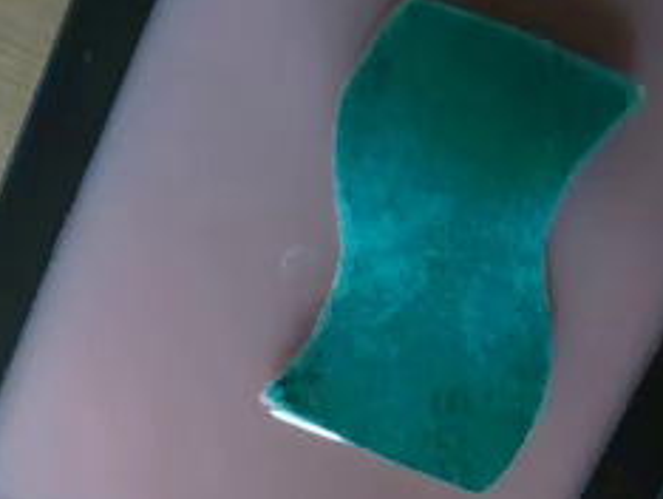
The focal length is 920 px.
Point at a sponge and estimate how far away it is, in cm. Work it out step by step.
Location: (480, 111)
Opposite edges: (377, 454), (513, 30)
Size in pixels = sqrt((513 - 377)^2 + (454 - 30)^2) = 445 px
Actual size ≈ 11.3 cm
Depth = focal length * actual size / size in pixels = 920 * 11.3 / 445 = 23.4 cm
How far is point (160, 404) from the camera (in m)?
0.283
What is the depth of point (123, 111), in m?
0.272
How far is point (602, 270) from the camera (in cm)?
26.1
